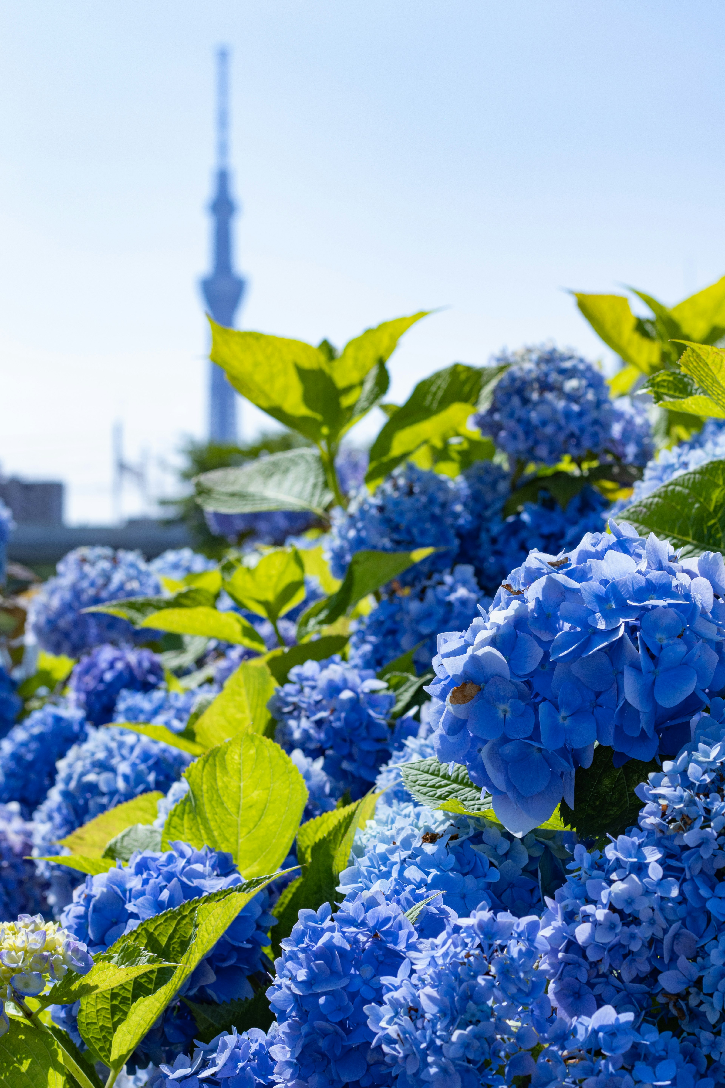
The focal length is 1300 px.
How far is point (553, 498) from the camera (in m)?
1.363
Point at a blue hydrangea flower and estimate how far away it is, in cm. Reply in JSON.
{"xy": [160, 894], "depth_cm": 94.4}
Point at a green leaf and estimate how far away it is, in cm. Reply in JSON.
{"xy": [143, 992], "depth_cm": 88.1}
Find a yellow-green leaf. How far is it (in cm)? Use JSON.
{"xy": [241, 803], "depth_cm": 100.5}
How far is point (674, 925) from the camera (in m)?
0.787
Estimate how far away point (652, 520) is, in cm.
101.2
